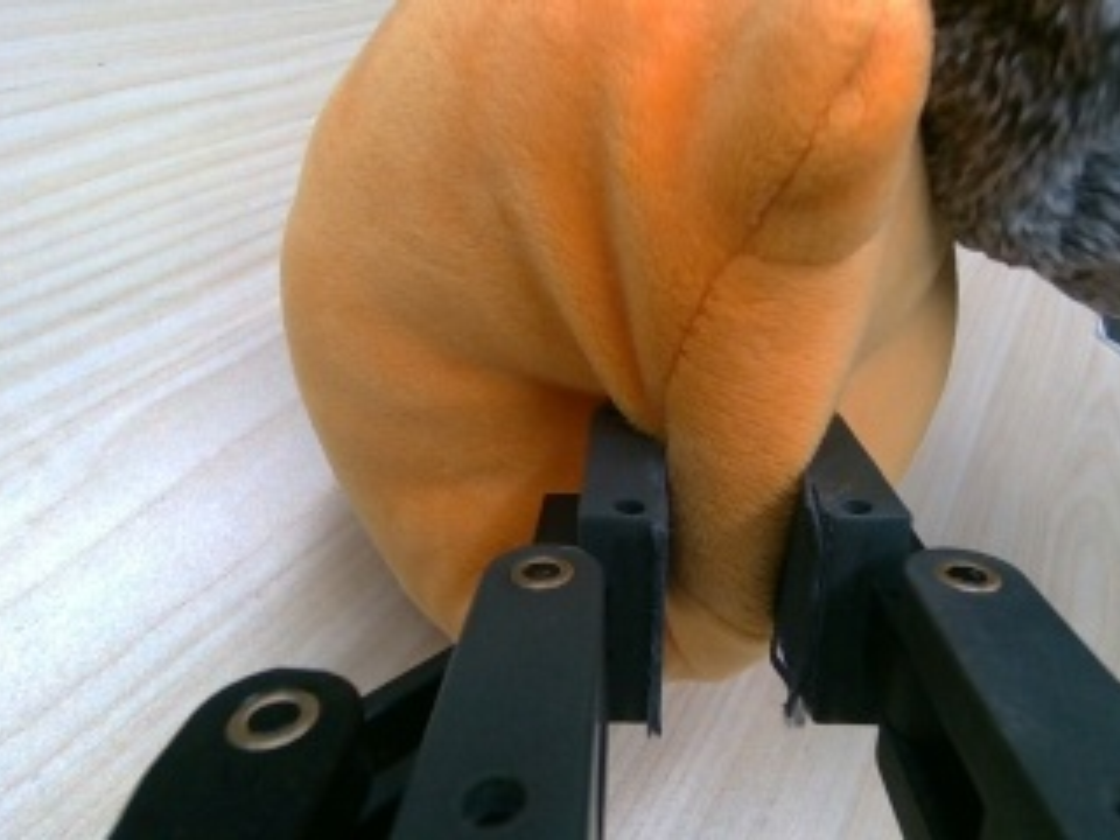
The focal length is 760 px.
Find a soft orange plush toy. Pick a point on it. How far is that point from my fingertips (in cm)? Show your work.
Where the fingertips would meet: at (708, 470), depth ≈ 11.4 cm
Soft orange plush toy: at (614, 218), depth ≈ 7.6 cm
Forward = object depth - fingertip depth = 7.6 - 11.4 = -3.8 cm
Right of the fingertips ≈ -1.3 cm
Down from the fingertips ≈ -2.8 cm
Straight-line distance = √(forward² + right² + down²) = √((-3.8)² + (-1.3)² + (-2.8)²) = 4.9 cm
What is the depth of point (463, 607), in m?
0.11
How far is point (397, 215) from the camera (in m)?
0.09
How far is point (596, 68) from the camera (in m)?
0.08
